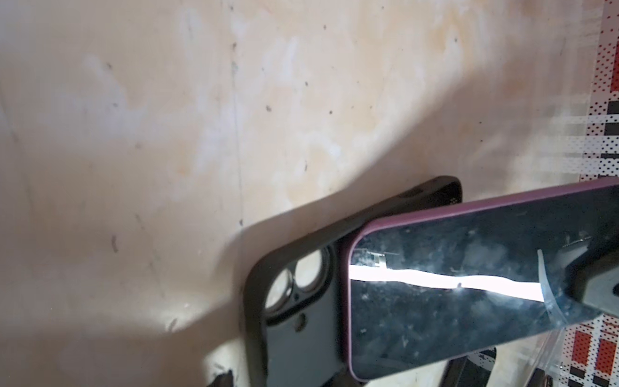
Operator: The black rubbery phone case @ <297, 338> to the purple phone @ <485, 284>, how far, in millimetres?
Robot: The distance is about 90 millimetres.
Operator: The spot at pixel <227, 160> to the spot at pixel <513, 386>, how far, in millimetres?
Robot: The distance is about 482 millimetres.
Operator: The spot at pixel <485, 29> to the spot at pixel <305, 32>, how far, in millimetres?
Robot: The distance is about 154 millimetres.
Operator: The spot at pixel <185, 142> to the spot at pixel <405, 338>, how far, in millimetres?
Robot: The distance is about 120 millimetres.
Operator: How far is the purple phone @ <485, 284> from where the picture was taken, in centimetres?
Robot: I'd estimate 14.9 centimetres.
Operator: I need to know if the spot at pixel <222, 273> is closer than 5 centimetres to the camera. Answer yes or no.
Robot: no
